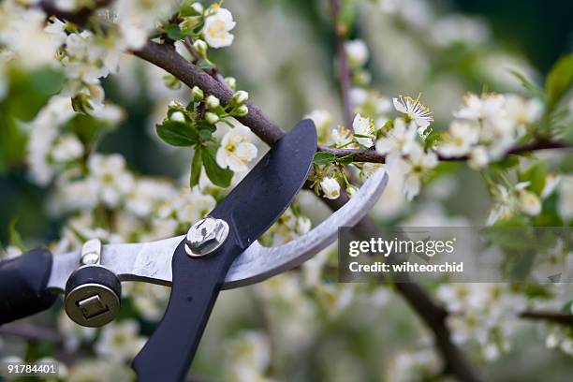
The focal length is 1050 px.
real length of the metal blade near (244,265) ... 12.2 centimetres
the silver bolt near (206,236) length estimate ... 1.8 centimetres
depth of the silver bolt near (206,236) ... 38.8 centimetres
